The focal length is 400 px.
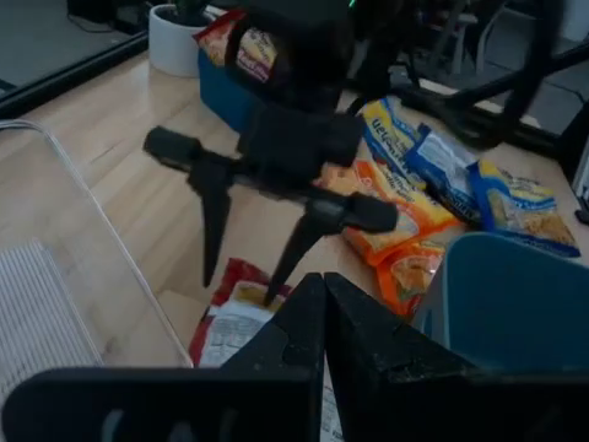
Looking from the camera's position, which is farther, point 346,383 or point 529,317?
point 529,317

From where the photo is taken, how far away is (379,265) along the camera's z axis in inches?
14.98

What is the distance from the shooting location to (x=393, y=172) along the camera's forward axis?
1.518ft

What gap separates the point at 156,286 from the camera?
0.32m

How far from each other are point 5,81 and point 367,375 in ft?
9.26

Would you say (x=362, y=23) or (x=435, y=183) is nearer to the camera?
(x=362, y=23)

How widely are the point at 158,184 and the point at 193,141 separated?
6.30 inches

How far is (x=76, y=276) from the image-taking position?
311 mm

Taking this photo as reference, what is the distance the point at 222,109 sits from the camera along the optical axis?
53.0cm

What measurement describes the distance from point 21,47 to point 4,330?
9.880 ft

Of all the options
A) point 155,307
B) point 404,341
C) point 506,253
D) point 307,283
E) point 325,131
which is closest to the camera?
point 404,341

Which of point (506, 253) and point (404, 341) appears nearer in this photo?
point (404, 341)

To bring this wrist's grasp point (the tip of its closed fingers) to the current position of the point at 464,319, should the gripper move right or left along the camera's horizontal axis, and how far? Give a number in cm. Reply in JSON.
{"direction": "right", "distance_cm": 12.1}

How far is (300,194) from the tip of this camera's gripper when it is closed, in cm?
18.2

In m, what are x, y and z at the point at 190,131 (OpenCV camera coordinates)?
(-0.132, -0.113, 0.504)

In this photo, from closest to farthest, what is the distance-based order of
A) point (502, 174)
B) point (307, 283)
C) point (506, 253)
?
point (307, 283), point (506, 253), point (502, 174)

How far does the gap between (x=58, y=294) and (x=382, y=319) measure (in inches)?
11.65

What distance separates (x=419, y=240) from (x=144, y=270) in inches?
10.33

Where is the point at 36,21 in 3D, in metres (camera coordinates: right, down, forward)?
(-1.886, -1.457, 2.867)

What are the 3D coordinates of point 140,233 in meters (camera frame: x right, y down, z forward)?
(-0.140, 0.012, 0.361)

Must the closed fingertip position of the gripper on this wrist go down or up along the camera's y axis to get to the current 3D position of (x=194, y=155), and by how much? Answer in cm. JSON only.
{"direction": "up", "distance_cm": 6.6}

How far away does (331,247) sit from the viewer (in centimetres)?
41.3

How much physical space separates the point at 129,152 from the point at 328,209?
0.903 ft

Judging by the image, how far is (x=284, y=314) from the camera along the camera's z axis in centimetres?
7.8

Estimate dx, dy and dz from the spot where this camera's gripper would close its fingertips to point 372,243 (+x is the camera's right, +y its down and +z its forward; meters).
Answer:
(0.066, 0.002, 0.276)

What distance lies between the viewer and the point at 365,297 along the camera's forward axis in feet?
0.29

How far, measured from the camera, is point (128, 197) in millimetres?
392
